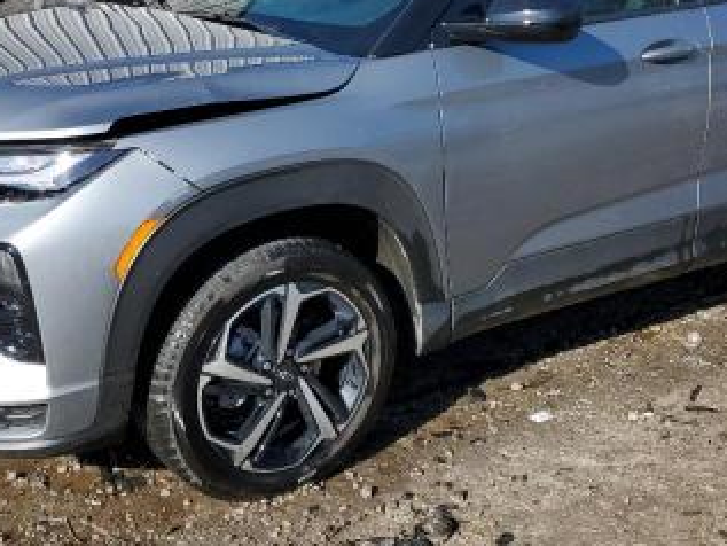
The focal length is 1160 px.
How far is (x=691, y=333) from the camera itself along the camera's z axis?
447cm

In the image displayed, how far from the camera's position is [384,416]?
383 cm

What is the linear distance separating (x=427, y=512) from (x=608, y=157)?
1242mm

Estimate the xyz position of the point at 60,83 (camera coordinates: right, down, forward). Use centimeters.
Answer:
(-77, -48, 293)

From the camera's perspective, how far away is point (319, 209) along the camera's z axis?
3.23 meters

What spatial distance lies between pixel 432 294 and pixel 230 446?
73cm

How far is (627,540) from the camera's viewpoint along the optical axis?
10.4 ft

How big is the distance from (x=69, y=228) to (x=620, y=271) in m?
1.90

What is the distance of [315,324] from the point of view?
3282 mm

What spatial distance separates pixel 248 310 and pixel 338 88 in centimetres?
65

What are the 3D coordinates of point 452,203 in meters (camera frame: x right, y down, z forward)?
(0.26, -0.20, 3.36)

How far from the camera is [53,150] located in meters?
2.81

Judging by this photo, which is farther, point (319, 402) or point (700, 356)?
point (700, 356)

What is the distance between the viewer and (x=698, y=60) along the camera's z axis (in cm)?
382

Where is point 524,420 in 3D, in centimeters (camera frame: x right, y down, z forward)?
(52, 48, 381)

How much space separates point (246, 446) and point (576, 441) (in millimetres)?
1101

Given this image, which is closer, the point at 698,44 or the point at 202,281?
the point at 202,281

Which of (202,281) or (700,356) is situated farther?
(700,356)

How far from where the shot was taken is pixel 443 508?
10.9ft

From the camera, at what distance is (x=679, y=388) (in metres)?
4.04

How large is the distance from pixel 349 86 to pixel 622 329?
1.85 meters

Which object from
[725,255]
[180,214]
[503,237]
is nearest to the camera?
[180,214]

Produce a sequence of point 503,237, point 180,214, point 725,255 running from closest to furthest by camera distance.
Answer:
point 180,214
point 503,237
point 725,255
